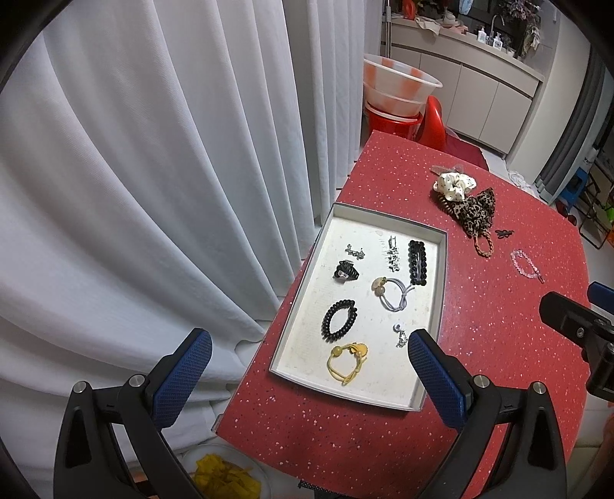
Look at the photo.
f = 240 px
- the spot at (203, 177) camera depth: 30.1 cm
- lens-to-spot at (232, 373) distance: 63.5 cm
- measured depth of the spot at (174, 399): 6.7 cm
